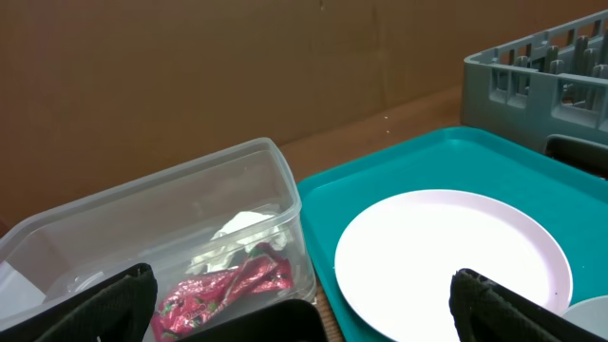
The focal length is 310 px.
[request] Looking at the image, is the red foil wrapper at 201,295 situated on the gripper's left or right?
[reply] left
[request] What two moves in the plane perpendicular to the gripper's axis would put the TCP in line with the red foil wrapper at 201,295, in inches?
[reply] left by 3.8 inches, then down by 6.4 inches
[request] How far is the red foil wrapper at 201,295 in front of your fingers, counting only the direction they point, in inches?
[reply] 5.5 inches
